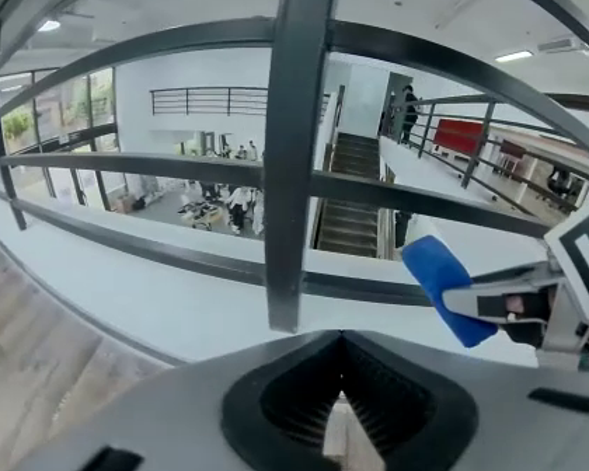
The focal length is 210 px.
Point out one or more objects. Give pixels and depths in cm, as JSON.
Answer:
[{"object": "post", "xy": [303, 101], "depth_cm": 20.8}, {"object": "cloth", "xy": [442, 283], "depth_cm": 19.3}]

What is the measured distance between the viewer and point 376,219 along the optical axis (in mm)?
4311

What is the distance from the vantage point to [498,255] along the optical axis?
96.9 cm

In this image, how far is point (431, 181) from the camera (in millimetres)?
2116

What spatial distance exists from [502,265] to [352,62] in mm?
7607

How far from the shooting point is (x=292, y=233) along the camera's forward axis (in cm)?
30.4

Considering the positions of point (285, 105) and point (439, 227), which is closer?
point (285, 105)

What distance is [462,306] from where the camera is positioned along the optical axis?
0.512 feet

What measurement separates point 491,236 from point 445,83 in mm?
5727

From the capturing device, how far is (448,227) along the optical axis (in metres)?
1.623

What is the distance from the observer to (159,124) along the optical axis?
6.369 m

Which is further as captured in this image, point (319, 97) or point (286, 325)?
point (286, 325)

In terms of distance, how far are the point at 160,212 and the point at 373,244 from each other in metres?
6.413

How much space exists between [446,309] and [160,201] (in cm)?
857.2

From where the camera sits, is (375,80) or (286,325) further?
(375,80)

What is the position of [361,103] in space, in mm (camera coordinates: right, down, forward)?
(2147, -4608, 6250)

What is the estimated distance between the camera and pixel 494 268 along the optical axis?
988 millimetres

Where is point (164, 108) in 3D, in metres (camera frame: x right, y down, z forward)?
(-4.515, -4.100, 6.105)
